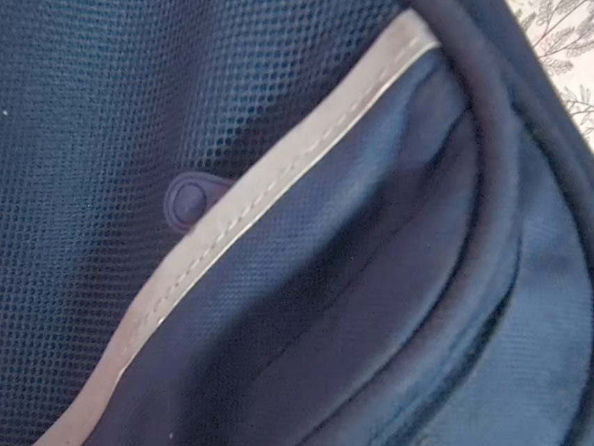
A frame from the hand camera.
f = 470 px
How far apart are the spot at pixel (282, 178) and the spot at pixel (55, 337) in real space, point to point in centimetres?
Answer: Approx. 7.1 centimetres.
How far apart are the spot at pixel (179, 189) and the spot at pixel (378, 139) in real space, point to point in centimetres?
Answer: Approx. 4.7 centimetres.
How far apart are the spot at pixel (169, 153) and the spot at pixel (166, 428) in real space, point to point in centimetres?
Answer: Approx. 6.1 centimetres.
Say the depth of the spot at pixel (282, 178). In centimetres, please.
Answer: Approx. 9.6 centimetres.
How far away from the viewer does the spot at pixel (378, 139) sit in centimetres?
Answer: Approx. 9.1 centimetres.
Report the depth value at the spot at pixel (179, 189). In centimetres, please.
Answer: Approx. 10.9 centimetres.
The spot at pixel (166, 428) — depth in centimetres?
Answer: Approx. 10.4 centimetres.
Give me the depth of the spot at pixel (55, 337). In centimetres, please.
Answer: Approx. 11.2 centimetres.
